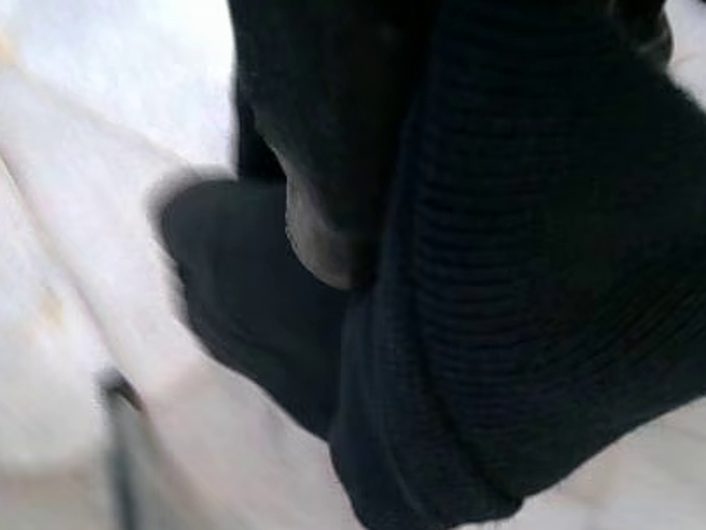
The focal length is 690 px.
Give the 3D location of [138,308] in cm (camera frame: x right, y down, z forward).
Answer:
(-19.1, 4.0, 62.8)

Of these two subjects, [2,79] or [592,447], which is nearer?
[592,447]

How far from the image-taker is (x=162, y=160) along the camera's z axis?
618 millimetres

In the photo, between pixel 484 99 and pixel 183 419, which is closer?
pixel 484 99

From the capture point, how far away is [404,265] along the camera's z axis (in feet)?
0.21

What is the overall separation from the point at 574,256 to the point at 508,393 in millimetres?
14

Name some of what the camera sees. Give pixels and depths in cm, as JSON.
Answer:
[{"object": "dark knit garment", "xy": [588, 278], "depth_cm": 6.1}]

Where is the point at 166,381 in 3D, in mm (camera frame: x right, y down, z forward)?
(-169, 106, 632)

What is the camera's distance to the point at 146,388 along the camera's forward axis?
0.63m

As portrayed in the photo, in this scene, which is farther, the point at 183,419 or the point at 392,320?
the point at 183,419

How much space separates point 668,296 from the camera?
0.06 metres

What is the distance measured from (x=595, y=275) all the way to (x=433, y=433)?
23 mm

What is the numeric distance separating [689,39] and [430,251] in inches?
24.94

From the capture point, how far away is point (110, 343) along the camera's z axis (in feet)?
2.07

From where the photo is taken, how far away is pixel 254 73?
68 mm

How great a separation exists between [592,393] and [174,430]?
0.62 metres

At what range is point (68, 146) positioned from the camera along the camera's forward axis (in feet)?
2.03

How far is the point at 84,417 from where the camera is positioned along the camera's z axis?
2.107 ft
